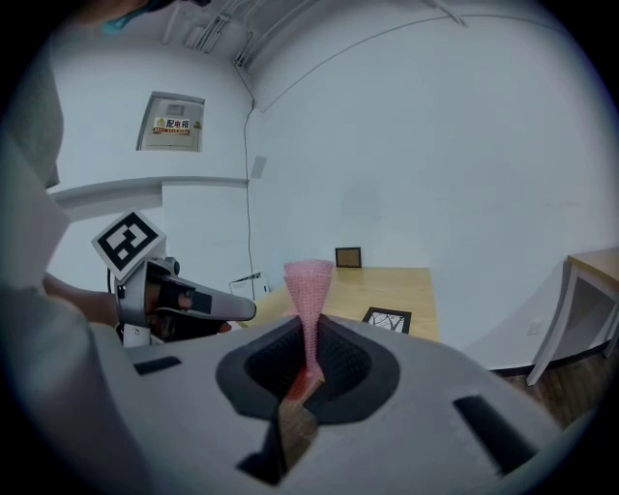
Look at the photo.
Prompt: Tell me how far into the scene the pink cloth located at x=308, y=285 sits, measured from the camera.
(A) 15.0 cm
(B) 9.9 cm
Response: B

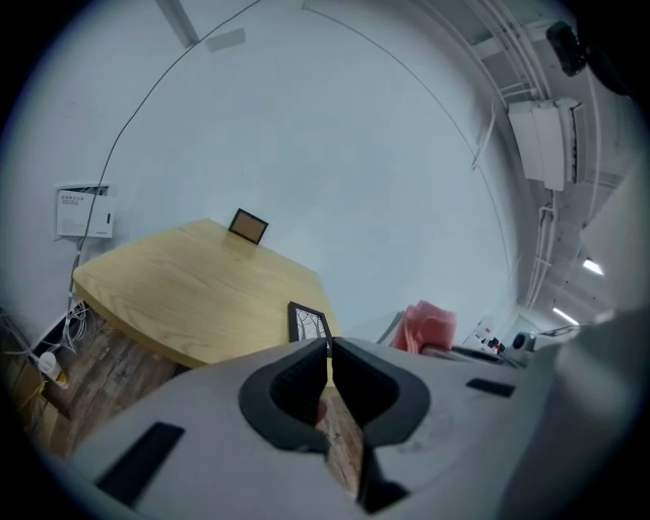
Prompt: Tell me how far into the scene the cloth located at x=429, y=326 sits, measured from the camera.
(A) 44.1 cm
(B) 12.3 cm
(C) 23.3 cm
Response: B

